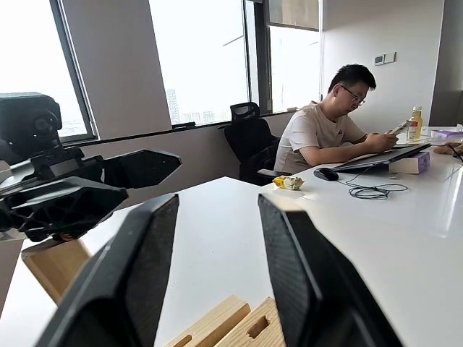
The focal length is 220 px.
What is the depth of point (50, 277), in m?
0.162
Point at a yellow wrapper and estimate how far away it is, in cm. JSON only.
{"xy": [285, 182], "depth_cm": 70.4}
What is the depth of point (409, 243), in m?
0.396
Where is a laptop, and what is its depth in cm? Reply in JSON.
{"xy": [407, 152], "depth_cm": 73.0}
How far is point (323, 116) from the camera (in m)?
1.067
